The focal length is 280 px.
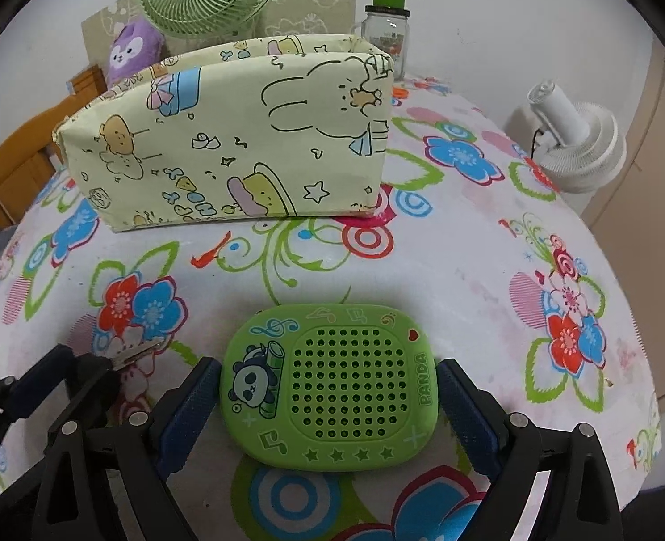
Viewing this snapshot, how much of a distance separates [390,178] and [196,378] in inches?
7.12

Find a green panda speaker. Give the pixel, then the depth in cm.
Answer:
[330, 386], 10.3 cm

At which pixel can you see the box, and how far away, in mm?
(223, 136), 112 mm

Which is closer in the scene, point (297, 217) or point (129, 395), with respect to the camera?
point (129, 395)

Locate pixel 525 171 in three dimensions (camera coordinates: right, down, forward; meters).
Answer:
(0.207, -0.109, 0.229)

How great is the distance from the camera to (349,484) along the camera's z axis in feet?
0.278

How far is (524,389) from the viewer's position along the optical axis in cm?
10.5

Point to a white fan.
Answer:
[576,145]

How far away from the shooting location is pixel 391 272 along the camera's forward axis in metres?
0.146

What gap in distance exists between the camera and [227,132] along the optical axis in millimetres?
111

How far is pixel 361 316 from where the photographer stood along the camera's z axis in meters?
0.120

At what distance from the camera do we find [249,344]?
0.365 ft

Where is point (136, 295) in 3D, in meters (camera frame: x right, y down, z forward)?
(-0.117, 0.013, 0.134)

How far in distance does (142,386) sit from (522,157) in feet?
1.323

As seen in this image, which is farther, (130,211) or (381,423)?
(130,211)

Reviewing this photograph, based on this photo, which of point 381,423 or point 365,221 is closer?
point 381,423

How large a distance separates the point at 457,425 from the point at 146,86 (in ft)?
0.643

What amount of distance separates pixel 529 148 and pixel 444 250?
32.52 inches

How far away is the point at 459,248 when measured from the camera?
15.7 centimetres

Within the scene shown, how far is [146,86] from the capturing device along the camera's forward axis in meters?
0.084
